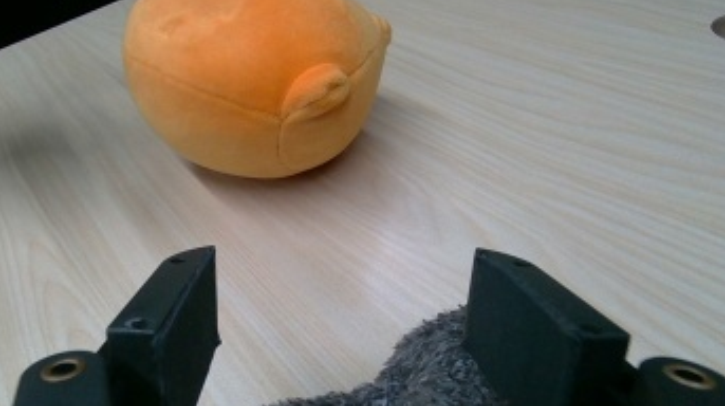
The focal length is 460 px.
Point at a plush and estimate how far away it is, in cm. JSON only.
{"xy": [252, 64], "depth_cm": 20.4}
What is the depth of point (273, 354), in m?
0.199
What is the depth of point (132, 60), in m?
0.231
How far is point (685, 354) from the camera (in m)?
0.169
